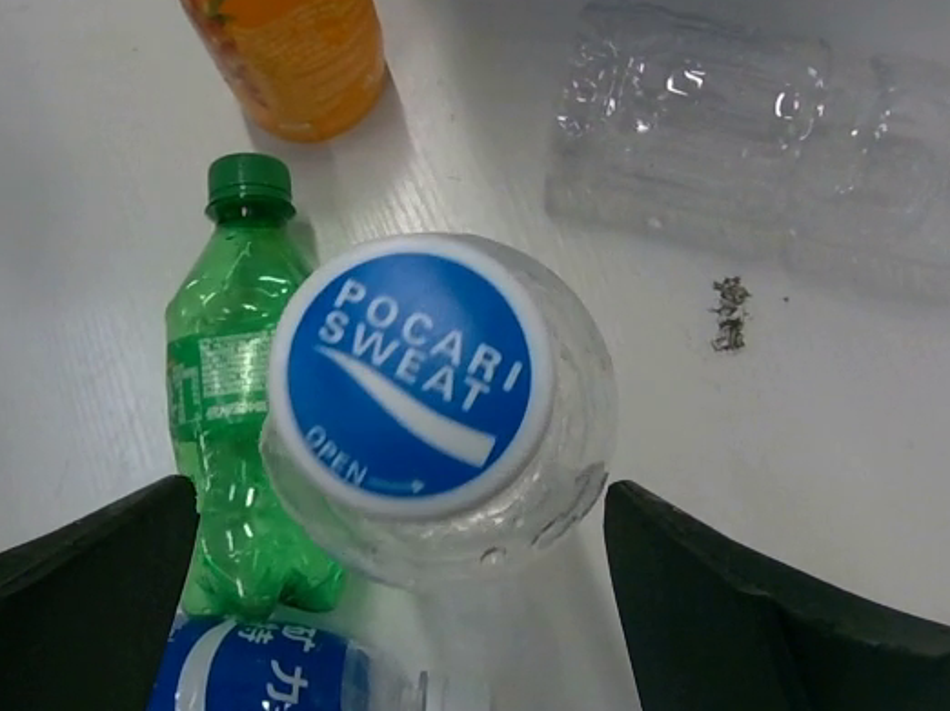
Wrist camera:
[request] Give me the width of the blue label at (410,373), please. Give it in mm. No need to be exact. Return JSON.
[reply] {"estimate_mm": 24}
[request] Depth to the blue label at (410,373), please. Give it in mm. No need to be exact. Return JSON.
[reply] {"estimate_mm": 69}
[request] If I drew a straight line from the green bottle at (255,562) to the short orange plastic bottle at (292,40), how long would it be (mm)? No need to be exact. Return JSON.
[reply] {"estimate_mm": 169}
